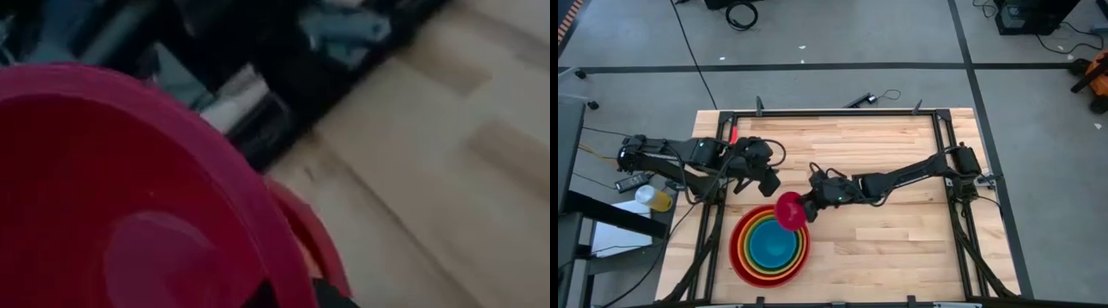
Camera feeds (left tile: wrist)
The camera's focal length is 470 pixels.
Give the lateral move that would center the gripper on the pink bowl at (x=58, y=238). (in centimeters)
left by 6.8 cm

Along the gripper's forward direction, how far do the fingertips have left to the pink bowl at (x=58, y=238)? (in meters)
0.034 m

